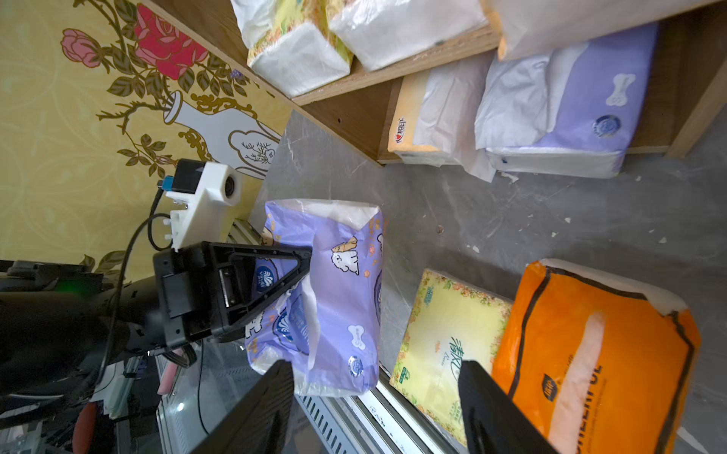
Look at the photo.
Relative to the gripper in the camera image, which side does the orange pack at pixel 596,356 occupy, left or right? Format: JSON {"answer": "right"}
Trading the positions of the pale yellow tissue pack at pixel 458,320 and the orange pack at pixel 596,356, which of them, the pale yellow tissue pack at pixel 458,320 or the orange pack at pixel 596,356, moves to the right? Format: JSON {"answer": "the pale yellow tissue pack"}
